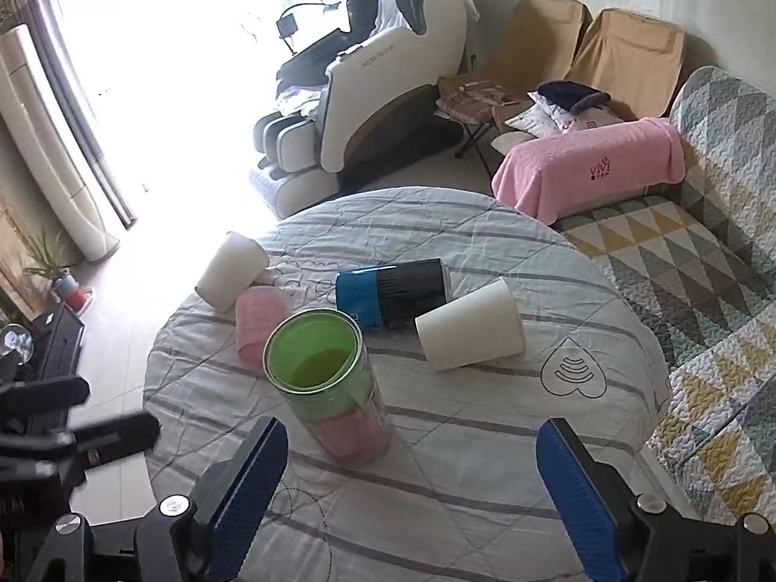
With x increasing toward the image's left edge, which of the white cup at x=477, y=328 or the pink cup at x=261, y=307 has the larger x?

the pink cup

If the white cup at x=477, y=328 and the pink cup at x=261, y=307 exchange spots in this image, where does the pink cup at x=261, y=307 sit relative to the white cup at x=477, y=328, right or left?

right

